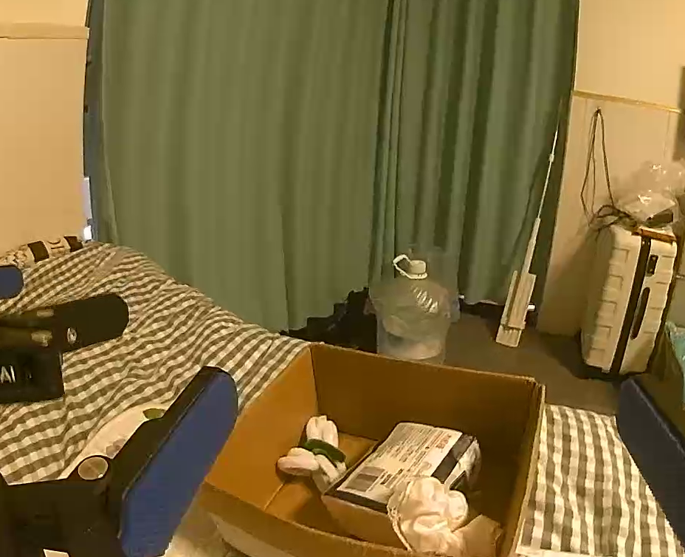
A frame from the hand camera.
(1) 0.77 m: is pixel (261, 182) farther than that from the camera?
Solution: Yep
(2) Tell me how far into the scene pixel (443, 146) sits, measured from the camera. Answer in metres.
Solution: About 2.12 m
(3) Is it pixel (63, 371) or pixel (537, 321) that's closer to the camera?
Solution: Pixel (63, 371)
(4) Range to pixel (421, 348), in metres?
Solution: About 1.68 m
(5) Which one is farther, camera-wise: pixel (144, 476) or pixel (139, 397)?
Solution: Pixel (139, 397)
